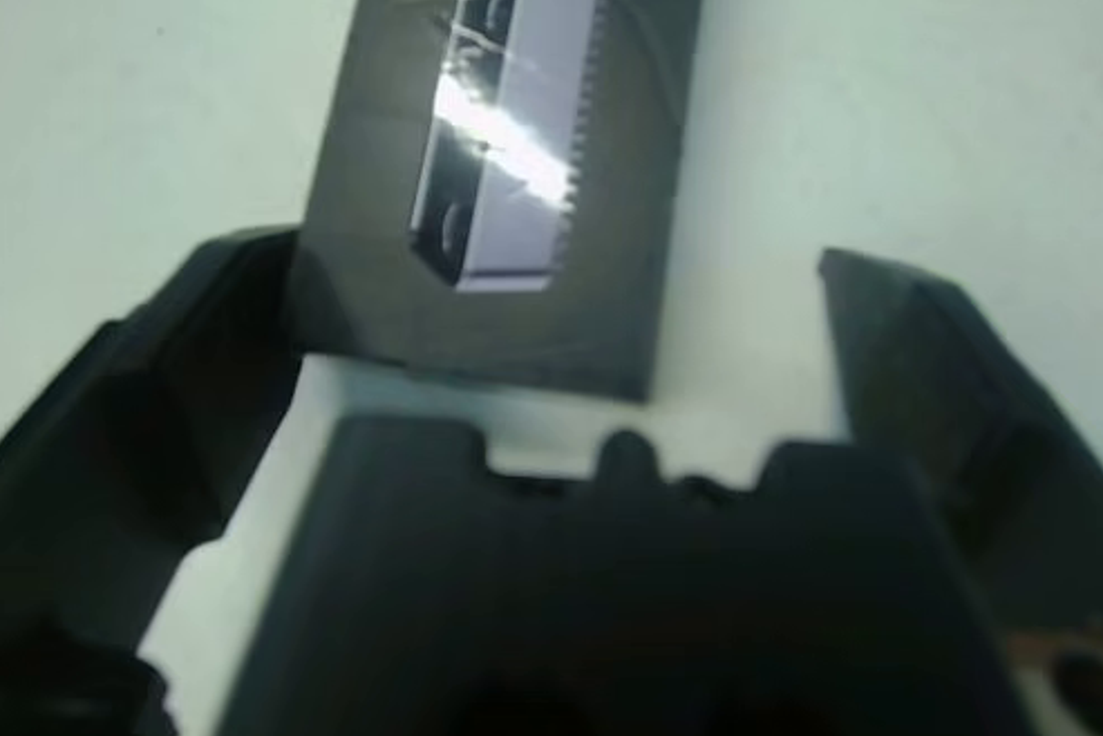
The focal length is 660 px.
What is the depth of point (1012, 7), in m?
0.14
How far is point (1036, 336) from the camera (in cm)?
12.2
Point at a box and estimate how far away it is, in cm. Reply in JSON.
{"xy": [486, 231], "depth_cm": 9.9}
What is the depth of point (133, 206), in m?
0.13
